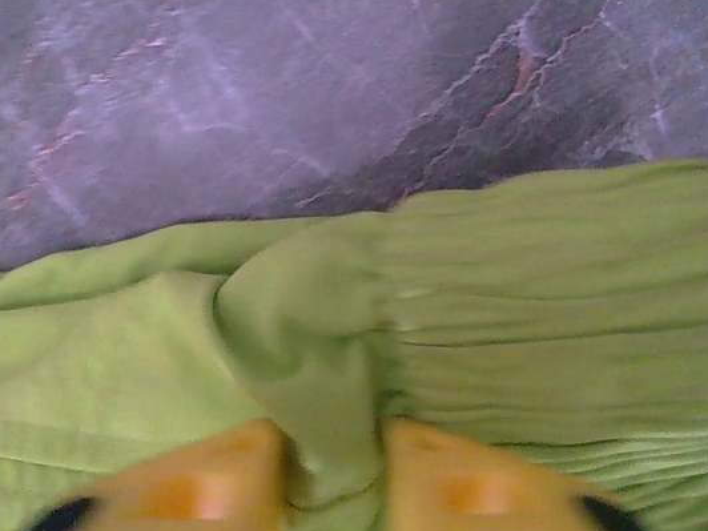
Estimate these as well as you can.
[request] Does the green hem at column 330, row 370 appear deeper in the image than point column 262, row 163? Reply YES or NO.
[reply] NO
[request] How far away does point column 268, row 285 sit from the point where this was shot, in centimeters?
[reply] 11.2 cm
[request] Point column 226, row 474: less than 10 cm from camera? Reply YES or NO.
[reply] YES
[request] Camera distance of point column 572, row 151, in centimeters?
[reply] 11.1 cm
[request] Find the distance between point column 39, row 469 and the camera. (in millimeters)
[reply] 159 mm
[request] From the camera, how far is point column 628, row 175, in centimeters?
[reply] 10.4 cm
